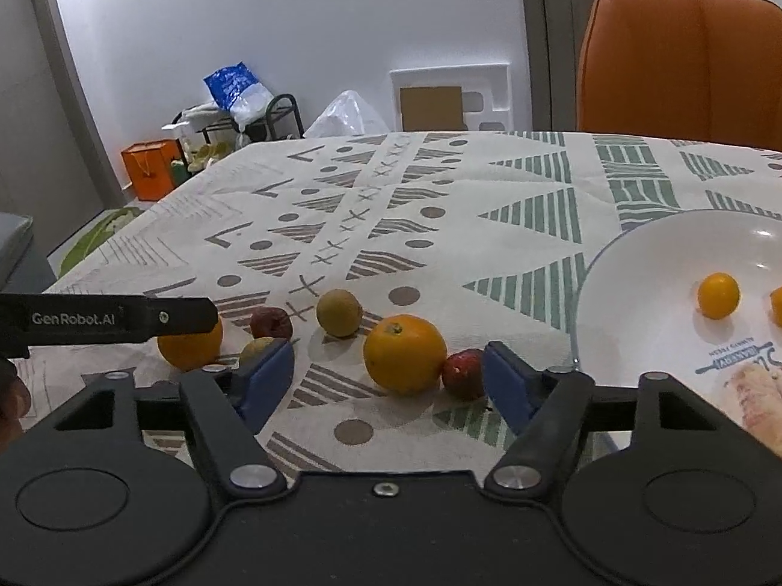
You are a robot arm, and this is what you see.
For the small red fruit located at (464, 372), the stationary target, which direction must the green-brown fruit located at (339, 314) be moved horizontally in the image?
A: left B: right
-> B
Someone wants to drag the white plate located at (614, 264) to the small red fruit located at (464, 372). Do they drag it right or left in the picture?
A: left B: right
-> A
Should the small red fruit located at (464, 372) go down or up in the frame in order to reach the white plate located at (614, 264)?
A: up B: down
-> A
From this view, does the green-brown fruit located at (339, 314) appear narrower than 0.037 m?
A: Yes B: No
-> A
